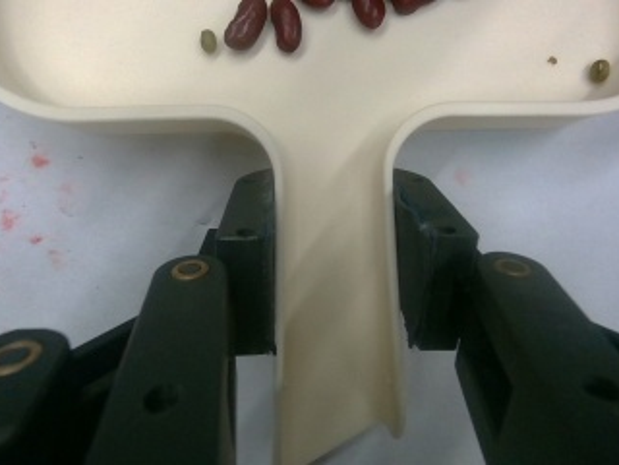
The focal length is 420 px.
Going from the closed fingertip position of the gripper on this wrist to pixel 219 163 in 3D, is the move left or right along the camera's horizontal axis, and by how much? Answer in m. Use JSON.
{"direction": "left", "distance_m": 0.028}

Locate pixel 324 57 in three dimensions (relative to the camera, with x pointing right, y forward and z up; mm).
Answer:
(4, 104, 43)

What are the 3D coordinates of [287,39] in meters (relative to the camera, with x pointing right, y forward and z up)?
(-0.005, 0.101, 0.046)

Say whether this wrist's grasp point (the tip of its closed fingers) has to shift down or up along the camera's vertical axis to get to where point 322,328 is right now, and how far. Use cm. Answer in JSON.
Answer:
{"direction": "down", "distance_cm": 2.7}

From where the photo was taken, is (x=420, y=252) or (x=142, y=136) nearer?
(x=420, y=252)

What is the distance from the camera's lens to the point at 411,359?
10.3cm

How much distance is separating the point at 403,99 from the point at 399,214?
3.8cm

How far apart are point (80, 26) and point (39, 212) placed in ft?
0.16

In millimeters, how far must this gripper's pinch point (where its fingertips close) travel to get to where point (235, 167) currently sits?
26

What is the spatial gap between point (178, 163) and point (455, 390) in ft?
0.31

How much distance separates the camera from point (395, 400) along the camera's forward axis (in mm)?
92

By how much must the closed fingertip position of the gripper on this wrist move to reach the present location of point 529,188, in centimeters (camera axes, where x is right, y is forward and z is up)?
(5.4, 0.3, 0.7)

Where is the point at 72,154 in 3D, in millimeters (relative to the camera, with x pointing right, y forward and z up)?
(-64, 112, 21)

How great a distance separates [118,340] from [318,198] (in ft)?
0.18

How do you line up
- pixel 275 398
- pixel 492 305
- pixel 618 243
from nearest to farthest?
pixel 492 305, pixel 275 398, pixel 618 243

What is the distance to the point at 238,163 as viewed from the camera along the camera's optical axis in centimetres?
10.7

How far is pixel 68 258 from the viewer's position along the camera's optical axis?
0.11 meters

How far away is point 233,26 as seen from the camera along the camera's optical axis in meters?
0.10

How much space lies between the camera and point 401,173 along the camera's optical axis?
90mm

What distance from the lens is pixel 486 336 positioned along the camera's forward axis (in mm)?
61

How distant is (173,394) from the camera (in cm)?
4.3

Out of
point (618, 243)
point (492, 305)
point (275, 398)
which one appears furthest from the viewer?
point (618, 243)

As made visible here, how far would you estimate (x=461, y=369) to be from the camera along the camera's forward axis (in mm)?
70

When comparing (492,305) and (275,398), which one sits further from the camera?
(275,398)

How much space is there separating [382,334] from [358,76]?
63 mm

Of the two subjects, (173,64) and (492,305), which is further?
(173,64)

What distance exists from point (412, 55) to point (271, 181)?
0.169ft
